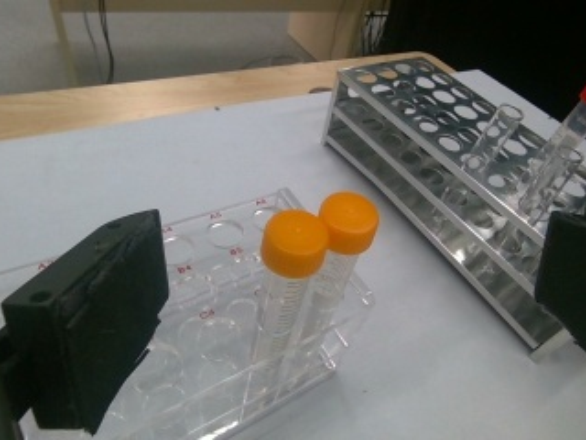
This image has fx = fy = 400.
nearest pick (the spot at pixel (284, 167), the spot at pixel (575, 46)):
The spot at pixel (284, 167)
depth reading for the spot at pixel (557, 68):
97.7 centimeters
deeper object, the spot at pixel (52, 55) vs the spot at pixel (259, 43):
The spot at pixel (259, 43)
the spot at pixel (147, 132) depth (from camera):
34.3 centimeters
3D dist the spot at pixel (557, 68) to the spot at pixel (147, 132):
106.5 centimeters
